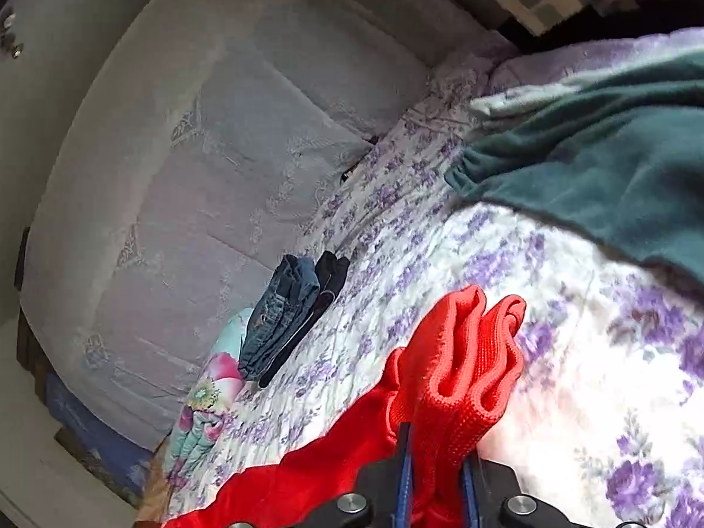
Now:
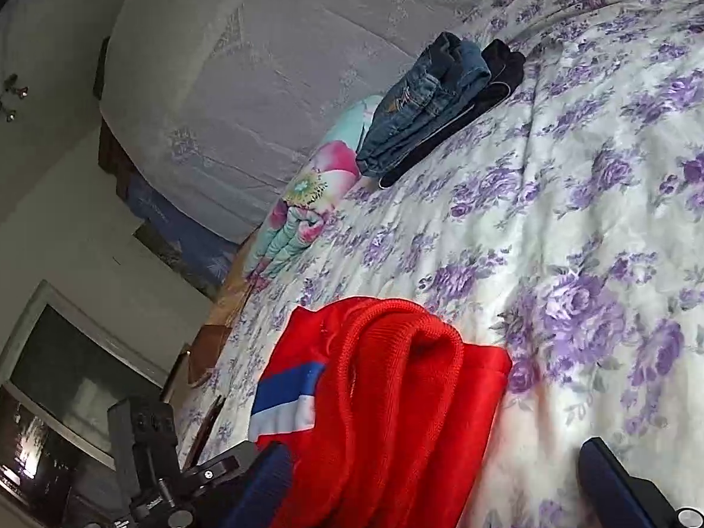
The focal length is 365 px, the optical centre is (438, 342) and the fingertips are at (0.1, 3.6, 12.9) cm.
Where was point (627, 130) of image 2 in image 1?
[376, 316]
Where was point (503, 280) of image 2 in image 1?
[316, 423]
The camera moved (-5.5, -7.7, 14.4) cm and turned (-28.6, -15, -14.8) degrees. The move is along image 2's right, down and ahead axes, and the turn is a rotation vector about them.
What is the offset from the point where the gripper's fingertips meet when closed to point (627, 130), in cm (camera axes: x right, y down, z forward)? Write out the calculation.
Match in image 1: (376, 316)
Lens distortion: too large to triangulate
Depth by eye ≈ 17.4 cm
Right of the camera ≈ 11.7 cm
Down from the camera ≈ -13.0 cm
Offset = (right, down, depth) - fingertips = (11.7, -13.0, 17.4) - (0.1, 3.6, 12.9) = (11.6, -16.6, 4.5) cm
Would closing now pinch that exact spot? no
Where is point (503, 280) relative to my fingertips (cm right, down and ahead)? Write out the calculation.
Match in image 1: (316, 423)
Lens distortion: too large to triangulate
Depth by eye ≈ 18.8 cm
Right of the camera = (x - centre x) · depth / focal length = (503 - 438) · 18.8 / 365 = 3.3 cm
Down from the camera = (y - centre y) · depth / focal length = (280 - 342) · 18.8 / 365 = -3.2 cm
Offset = (right, down, depth) - fingertips = (3.3, -3.2, 18.8) - (0.1, 3.6, 12.9) = (3.2, -6.8, 5.9) cm
Would closing now pinch that exact spot? no
